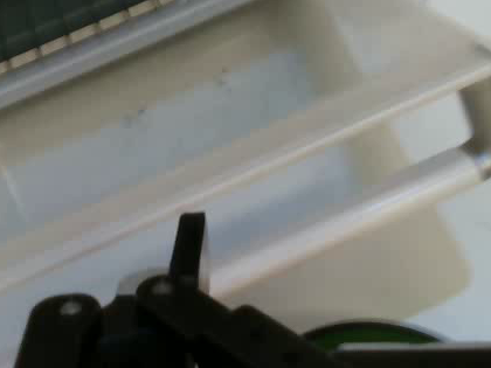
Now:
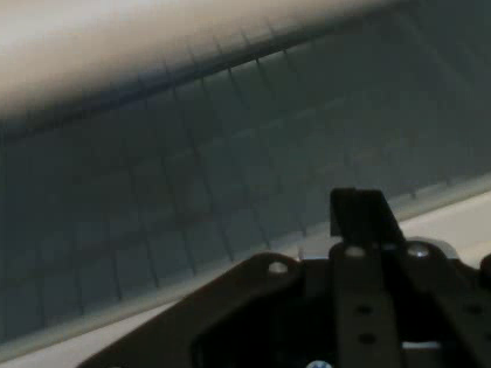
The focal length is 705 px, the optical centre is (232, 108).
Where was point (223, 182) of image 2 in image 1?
out of view
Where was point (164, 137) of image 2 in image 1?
out of view
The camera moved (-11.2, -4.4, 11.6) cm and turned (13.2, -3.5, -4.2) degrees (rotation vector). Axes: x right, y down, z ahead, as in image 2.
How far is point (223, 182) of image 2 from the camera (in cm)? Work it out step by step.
Same point in image 1: out of view, so can't triangulate
Estimated depth ≈ 46.9 cm
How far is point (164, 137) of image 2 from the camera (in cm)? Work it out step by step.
Same point in image 1: out of view, so can't triangulate
Estimated depth ≈ 51.3 cm
